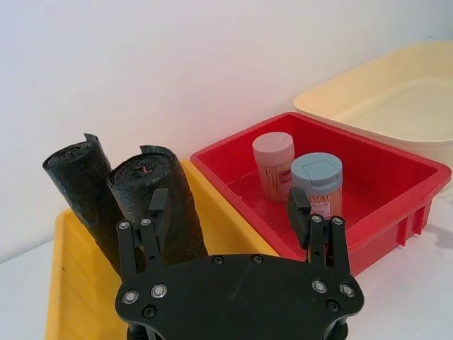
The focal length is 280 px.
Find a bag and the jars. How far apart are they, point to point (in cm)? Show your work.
Bag: at (152, 173), depth ≈ 17.8 cm
Jars: at (272, 166), depth ≈ 33.5 cm
Gap across the image ≈ 10.3 cm
Depth gap = 33.5 - 17.8 = 15.7 cm
Distance = √(gap across the image² + depth gap²) = √(10.3² + 15.7²) = 18.8 cm
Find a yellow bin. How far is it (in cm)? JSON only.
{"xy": [67, 284], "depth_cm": 25.5}
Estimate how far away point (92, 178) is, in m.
0.24
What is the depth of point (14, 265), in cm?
39.3
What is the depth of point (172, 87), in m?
0.42
